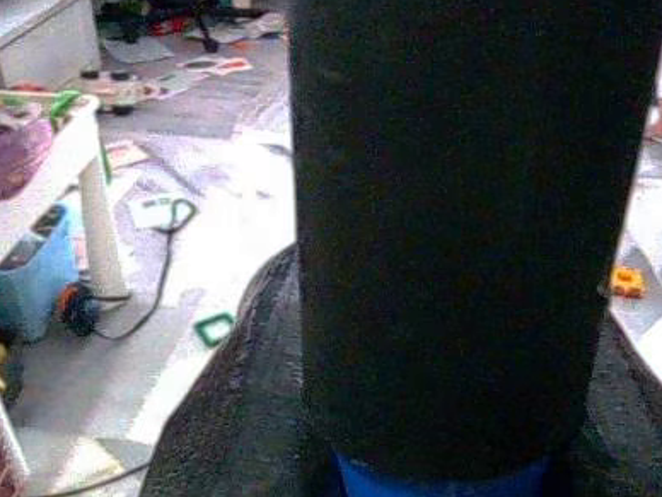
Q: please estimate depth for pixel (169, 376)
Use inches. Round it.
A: about 46 inches
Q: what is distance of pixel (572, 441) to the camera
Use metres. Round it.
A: about 0.06 metres
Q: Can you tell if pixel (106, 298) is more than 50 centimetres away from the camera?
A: yes
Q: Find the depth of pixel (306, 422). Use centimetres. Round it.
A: about 6 centimetres
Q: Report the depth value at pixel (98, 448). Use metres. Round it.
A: about 1.05 metres
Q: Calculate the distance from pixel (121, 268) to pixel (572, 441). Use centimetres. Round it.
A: about 129 centimetres
